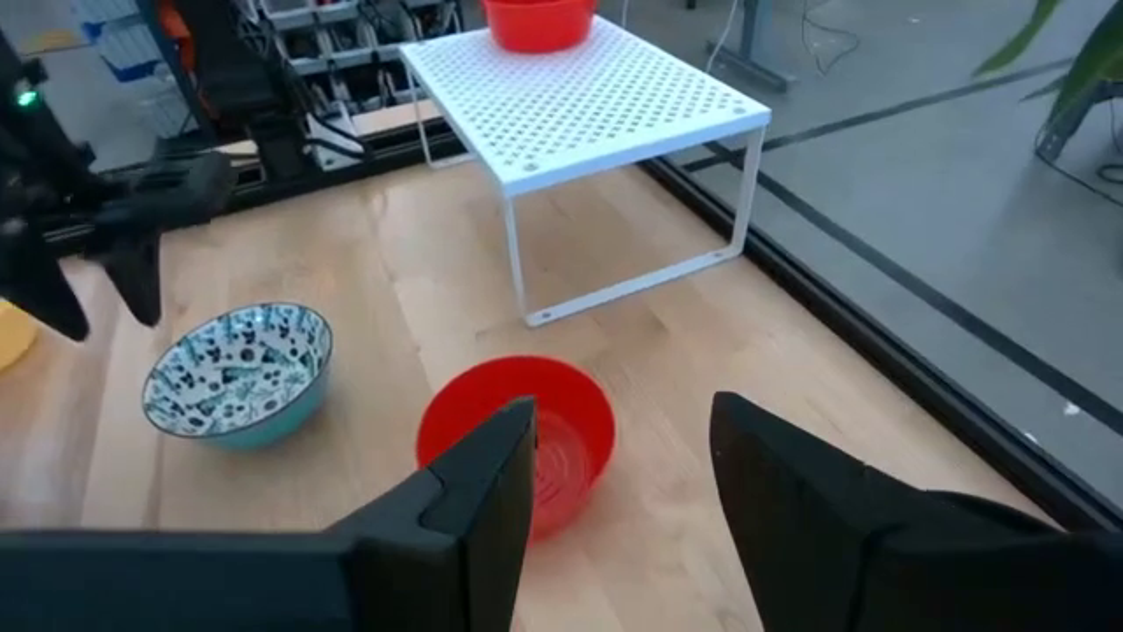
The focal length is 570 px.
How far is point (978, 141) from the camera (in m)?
2.343
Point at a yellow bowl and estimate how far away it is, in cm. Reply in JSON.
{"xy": [21, 332], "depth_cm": 47.6}
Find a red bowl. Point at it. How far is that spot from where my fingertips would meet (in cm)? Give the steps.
Where the fingertips would meet: at (619, 416), depth ~ 10.9 cm
Red bowl: at (536, 25), depth ~ 53.3 cm
Forward = object depth - fingertip depth = 53.3 - 10.9 = 42.4 cm
Right of the fingertips ~ -3.8 cm
Down from the fingertips ~ -29.6 cm
Total distance = sqrt(forward**2 + right**2 + down**2) = sqrt(42.4**2 + (-3.8)**2 + (-29.6)**2) = 51.8 cm
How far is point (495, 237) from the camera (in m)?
0.564
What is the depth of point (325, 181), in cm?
65.1
